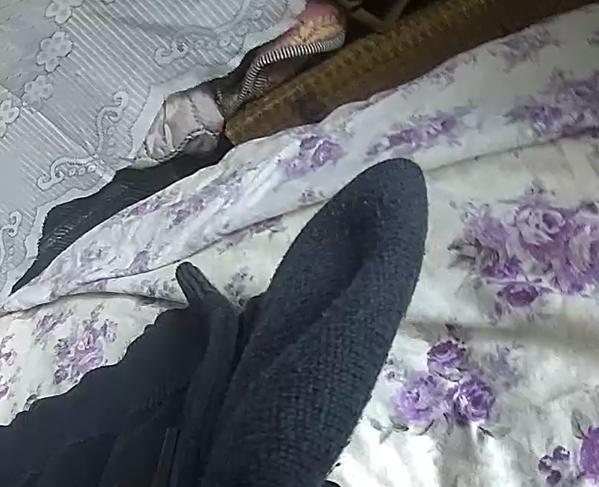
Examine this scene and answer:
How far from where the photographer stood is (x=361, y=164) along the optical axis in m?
0.25

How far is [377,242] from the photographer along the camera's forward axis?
0.12 m

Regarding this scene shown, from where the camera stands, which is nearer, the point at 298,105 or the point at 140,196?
the point at 298,105

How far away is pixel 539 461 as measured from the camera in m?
0.12

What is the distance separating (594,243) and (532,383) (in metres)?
0.06

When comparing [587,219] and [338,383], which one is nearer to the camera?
[338,383]

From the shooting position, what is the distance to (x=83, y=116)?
1.547ft

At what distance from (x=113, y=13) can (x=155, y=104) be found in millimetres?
115

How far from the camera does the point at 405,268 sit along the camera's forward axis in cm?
11.2

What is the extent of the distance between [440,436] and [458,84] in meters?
0.20

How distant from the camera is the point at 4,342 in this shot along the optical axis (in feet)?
1.30

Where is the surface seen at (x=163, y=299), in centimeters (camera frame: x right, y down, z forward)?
(-8.8, 3.5, 28.7)

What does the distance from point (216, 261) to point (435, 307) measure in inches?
5.62

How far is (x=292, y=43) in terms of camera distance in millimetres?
446

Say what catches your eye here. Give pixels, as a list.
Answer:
- dark navy knitted garment (300, 357)

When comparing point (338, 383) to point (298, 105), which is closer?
point (338, 383)

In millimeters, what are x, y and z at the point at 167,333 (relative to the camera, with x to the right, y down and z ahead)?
(-72, 48, 240)

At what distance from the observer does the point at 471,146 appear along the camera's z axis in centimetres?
20.9
